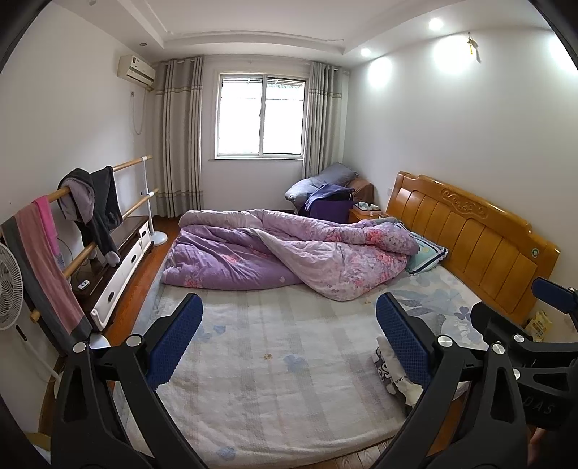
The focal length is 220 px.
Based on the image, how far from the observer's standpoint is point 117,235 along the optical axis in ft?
5.681

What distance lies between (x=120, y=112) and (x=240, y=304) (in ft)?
8.575

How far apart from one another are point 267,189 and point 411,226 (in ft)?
7.461

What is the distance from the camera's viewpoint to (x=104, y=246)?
49.17 inches

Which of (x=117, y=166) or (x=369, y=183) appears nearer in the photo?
(x=117, y=166)

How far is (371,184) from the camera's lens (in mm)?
2771

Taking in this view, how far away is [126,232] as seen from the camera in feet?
5.905

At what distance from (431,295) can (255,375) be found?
1144 mm

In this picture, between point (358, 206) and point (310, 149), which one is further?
point (310, 149)

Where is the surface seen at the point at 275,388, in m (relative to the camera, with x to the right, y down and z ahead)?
(-0.053, 0.574, 0.668)

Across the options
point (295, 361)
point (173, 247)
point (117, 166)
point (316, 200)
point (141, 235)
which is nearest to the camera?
point (295, 361)

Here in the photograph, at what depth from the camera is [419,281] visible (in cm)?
130.9

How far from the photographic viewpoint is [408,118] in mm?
1910

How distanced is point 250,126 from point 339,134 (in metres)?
1.451

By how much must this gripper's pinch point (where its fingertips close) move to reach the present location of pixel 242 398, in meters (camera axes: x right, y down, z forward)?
(-0.166, 0.554, 0.480)

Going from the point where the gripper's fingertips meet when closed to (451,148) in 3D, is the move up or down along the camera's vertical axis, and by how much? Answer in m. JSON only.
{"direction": "up", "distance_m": 0.766}

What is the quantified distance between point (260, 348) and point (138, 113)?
3292 mm

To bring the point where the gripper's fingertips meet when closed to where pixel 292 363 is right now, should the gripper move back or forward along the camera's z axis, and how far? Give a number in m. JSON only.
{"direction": "forward", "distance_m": 0.649}

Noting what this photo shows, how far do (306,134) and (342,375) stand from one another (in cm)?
323.9

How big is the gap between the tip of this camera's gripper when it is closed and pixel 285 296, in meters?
1.077

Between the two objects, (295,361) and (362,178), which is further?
(362,178)

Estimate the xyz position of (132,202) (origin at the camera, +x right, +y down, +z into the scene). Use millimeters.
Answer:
(-2084, -400, 2370)

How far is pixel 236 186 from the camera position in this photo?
3.340 m

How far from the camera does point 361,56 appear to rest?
2.241 m

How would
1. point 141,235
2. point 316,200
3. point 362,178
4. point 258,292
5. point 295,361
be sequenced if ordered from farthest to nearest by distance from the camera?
point 362,178
point 316,200
point 141,235
point 258,292
point 295,361

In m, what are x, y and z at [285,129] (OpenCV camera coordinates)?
(-0.063, -1.665, 3.309)

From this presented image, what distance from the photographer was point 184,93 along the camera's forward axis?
251.0cm
